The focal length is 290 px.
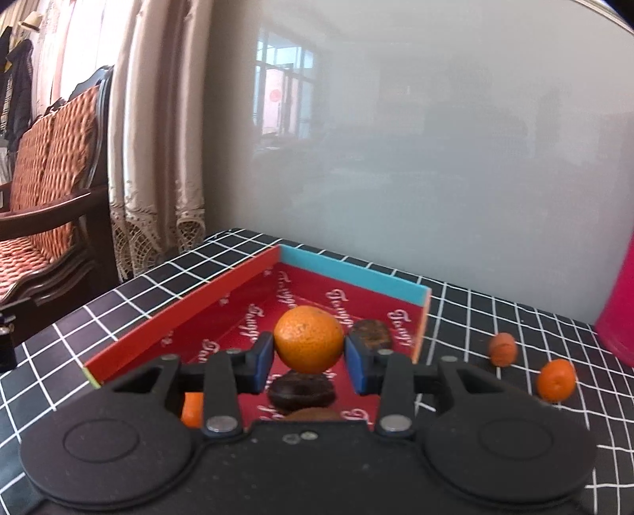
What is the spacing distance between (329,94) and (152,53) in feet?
1.116

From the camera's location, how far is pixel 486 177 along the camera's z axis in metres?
0.360

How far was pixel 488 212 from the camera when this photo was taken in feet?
1.234

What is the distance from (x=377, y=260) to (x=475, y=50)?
1.259ft

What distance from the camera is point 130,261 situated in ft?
1.773

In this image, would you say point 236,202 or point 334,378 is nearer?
point 334,378

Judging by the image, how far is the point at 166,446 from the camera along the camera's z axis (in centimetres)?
4.6

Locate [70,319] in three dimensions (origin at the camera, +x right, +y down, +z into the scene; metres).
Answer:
(-0.266, 0.055, 0.244)

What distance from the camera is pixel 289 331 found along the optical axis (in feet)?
0.406

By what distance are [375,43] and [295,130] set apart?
0.671 feet

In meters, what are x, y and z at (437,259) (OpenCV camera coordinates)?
(0.201, -0.016, 0.438)

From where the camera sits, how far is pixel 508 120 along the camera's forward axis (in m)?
0.312

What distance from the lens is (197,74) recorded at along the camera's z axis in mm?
426

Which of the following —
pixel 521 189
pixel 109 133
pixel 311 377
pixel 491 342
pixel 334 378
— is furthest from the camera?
pixel 109 133

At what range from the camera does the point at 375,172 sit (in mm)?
435

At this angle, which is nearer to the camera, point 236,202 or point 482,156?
point 482,156

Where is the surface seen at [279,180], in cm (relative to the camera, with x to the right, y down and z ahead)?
(-5.7, -16.1, 51.4)

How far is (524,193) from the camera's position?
0.339 m

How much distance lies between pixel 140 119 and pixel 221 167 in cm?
20.1

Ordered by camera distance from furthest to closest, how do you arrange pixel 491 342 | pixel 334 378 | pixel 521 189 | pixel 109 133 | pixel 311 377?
pixel 109 133, pixel 521 189, pixel 491 342, pixel 334 378, pixel 311 377

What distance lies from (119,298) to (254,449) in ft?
1.067

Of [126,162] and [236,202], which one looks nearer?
[126,162]

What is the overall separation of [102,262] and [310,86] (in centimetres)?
59.7
